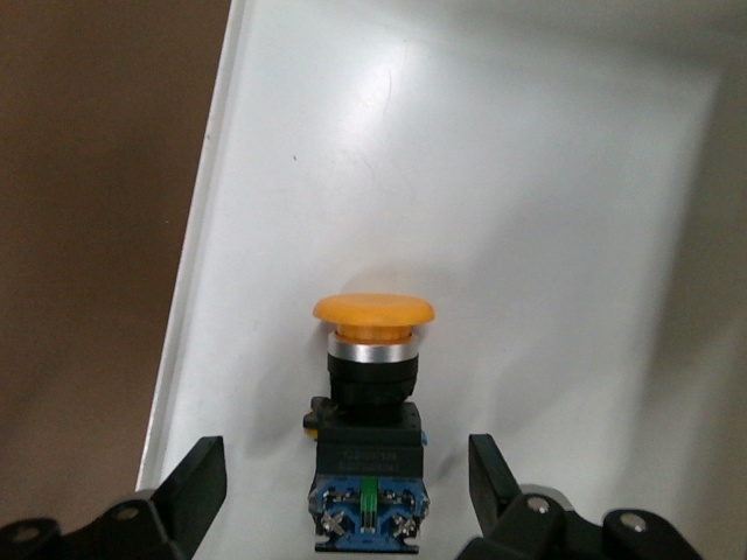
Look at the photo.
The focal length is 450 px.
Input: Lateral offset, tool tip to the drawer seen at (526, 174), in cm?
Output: right by 6.6
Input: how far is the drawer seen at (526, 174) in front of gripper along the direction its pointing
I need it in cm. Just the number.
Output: 1.3
